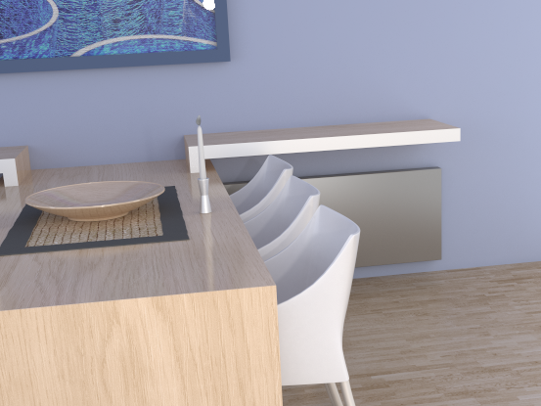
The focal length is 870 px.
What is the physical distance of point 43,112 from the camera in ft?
14.2

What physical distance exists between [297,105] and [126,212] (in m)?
1.58

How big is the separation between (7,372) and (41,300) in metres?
0.19

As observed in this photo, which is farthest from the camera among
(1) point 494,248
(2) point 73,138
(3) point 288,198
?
(1) point 494,248

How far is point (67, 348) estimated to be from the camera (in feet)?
7.09

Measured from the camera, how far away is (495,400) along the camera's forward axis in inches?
122

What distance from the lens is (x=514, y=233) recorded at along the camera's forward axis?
4.80 meters

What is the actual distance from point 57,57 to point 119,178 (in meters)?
0.71

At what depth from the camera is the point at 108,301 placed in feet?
7.07

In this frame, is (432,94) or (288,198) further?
(432,94)

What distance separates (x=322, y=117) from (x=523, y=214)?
1273 mm

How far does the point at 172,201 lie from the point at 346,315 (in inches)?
46.9

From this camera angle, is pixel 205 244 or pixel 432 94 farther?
pixel 432 94

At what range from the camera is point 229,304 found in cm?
220

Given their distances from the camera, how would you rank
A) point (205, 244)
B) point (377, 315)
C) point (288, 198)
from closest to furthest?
1. point (205, 244)
2. point (288, 198)
3. point (377, 315)

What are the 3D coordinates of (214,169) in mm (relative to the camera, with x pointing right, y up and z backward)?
(-259, 153, -4083)

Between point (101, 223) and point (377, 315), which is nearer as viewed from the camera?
point (101, 223)

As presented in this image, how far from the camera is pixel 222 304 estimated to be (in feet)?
7.21

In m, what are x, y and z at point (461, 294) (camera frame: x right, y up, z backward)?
(0.96, -0.46, -4.33)

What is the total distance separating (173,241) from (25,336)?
27.4 inches

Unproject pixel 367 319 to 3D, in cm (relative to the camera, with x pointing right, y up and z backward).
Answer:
(46, -55, -405)

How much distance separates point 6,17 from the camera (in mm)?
4155

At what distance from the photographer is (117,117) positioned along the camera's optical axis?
172 inches
